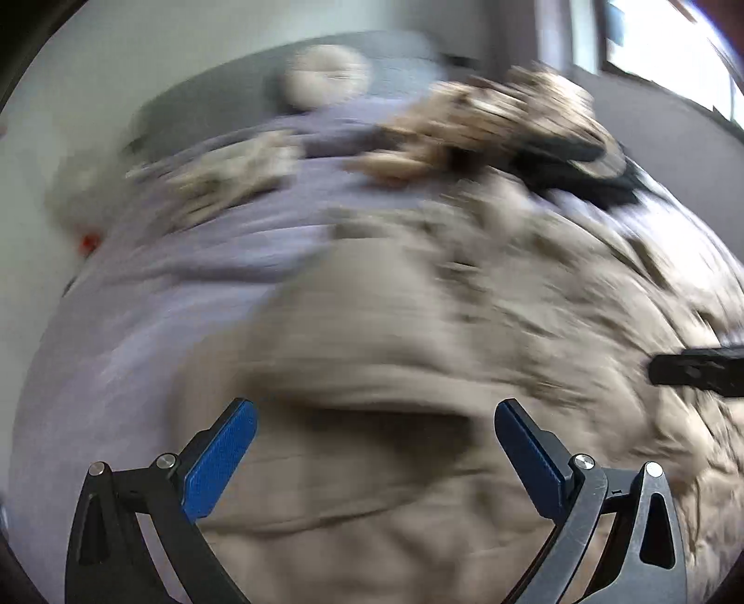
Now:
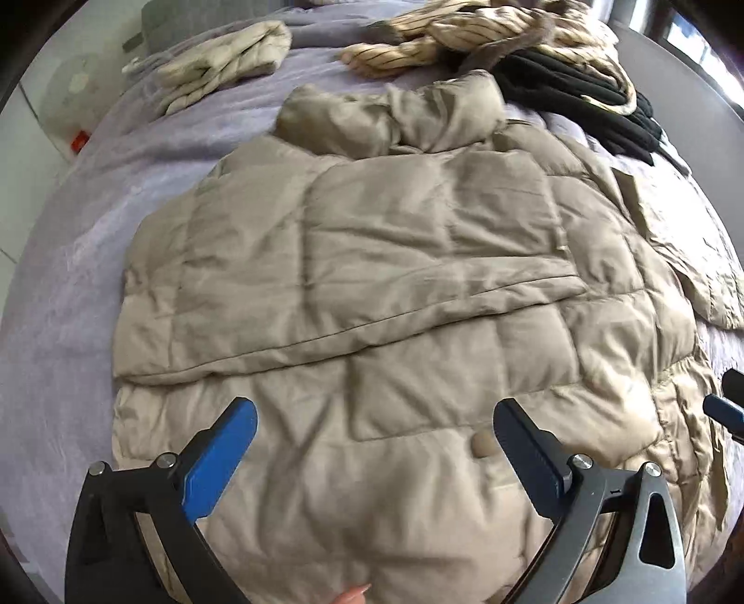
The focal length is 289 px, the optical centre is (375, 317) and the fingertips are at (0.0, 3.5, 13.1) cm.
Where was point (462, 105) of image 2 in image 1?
[498, 212]
